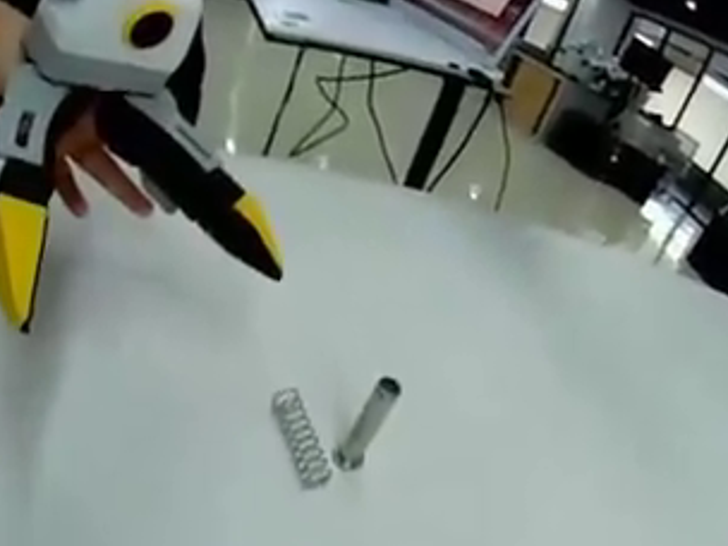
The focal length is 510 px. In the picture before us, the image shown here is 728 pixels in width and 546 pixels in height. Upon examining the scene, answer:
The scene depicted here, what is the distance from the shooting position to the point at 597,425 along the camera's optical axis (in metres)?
0.345

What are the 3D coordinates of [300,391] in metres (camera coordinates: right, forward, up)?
(-0.035, 0.276, -0.066)

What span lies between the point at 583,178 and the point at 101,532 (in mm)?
4944

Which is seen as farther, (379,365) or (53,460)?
(379,365)

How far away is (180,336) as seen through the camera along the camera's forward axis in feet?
0.911

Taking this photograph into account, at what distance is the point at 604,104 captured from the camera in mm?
4353

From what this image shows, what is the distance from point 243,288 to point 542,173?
4.067 meters

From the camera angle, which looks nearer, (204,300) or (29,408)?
(29,408)

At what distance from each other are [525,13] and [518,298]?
0.311 m

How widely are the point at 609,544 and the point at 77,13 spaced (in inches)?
15.40

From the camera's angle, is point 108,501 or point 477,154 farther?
point 477,154

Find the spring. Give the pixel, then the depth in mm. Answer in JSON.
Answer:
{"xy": [298, 439], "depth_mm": 243}

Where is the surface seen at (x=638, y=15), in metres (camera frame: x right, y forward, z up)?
(3.294, 4.837, 3.155)

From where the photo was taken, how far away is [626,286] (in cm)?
59.3

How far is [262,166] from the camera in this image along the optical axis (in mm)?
496

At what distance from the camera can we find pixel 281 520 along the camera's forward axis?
20.7cm

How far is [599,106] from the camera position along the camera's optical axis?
437.3cm

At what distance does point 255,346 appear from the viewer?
0.292 metres
